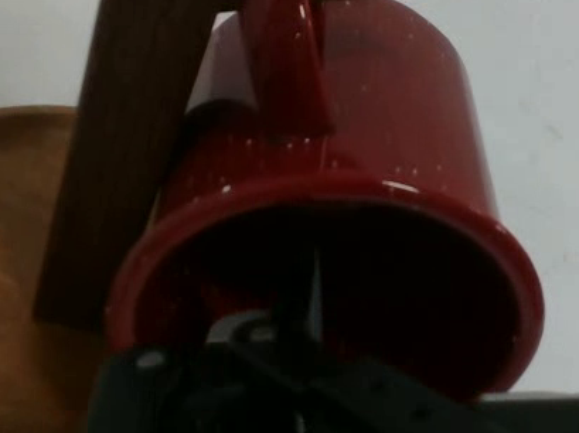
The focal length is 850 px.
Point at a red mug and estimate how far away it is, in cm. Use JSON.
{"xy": [333, 146], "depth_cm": 18.0}
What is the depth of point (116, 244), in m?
0.226
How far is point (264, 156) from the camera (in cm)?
17.9
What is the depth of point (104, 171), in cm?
20.8
